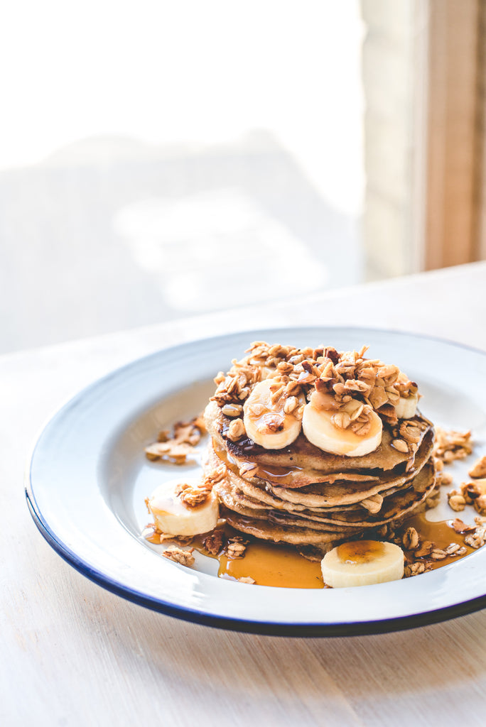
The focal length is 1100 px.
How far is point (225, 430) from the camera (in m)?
0.427
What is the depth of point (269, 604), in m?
0.360
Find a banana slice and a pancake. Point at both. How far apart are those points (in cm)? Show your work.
Banana slice: pixel (362, 564), depth ≈ 39.1 cm
Pancake: pixel (307, 468), depth ≈ 40.4 cm
Offset in the image plane ≈ 3.8 cm
Depth offset = 40.4 − 39.1 = 1.3 cm
Total distance = √(offset in the image plane² + depth offset²) = √(3.8² + 1.3²) = 4.0 cm
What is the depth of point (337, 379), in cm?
41.6
